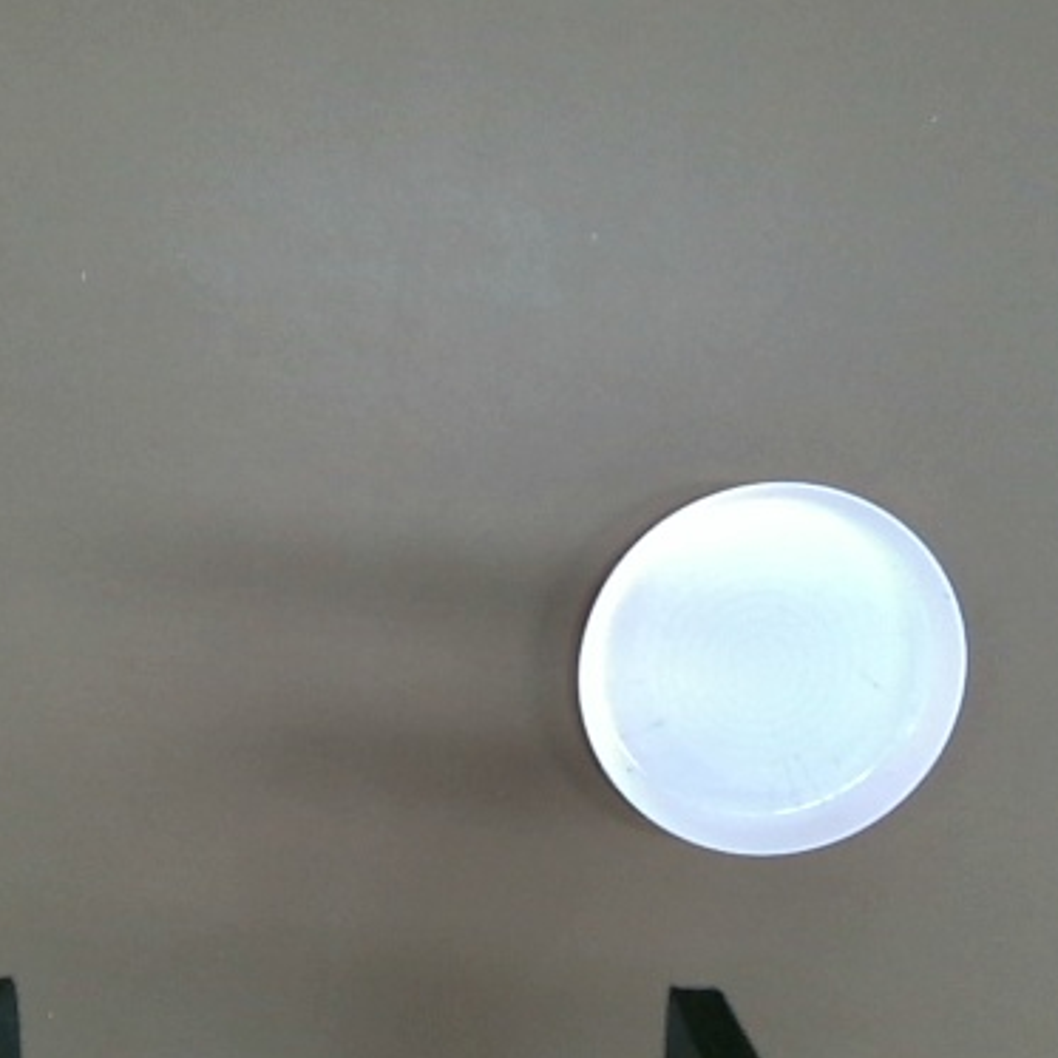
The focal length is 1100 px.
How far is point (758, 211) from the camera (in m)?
0.50
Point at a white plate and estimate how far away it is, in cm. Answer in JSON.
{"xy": [775, 645], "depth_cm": 53.8}
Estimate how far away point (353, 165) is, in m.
0.50
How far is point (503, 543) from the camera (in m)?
0.54
